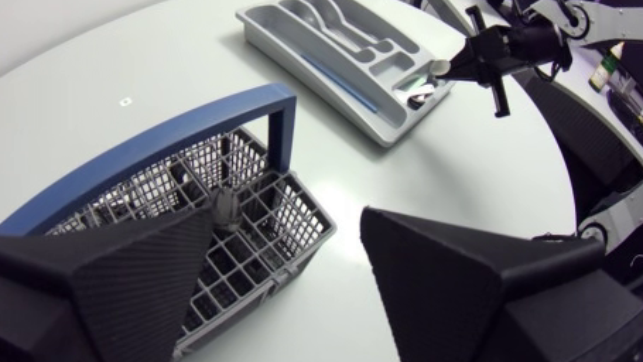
(1) Work out how far pixel x=325, y=185 is from the camera's viewpoint. Answer in centimeters. Reply in plain English.
Solution: 41.1 centimeters, roughly.
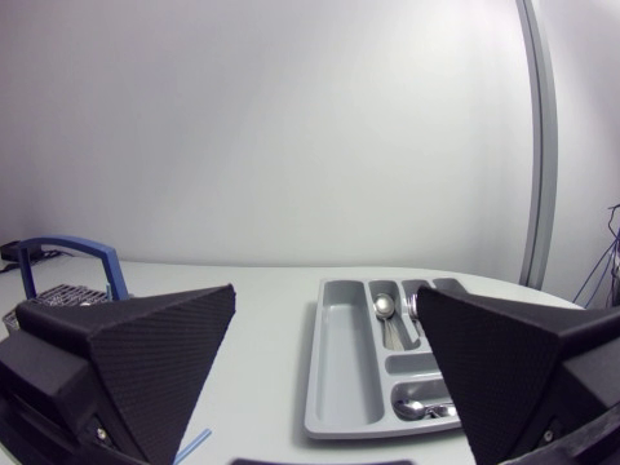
(2) Work out how far pixel x=243, y=224 is from the camera's viewpoint. Answer in centimeters. Reply in plain English.
Solution: 81.3 centimeters, roughly.
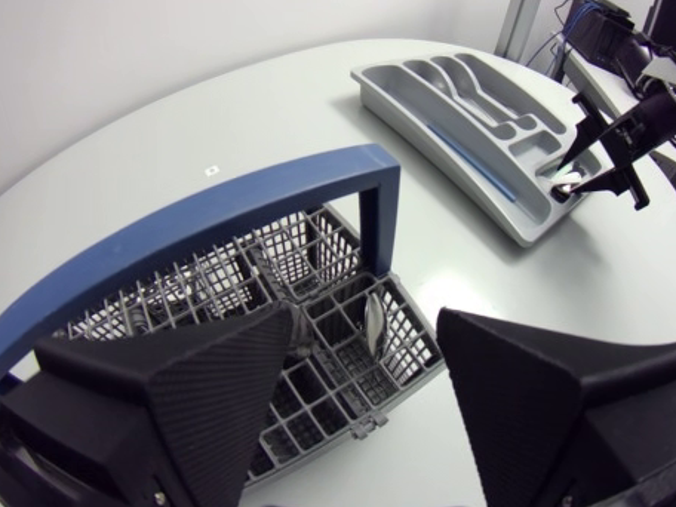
(3) Work out how far pixel x=486, y=171 is from the camera's viewpoint. Answer in centimeters. Reply in plain English.
Solution: 41.4 centimeters, roughly.
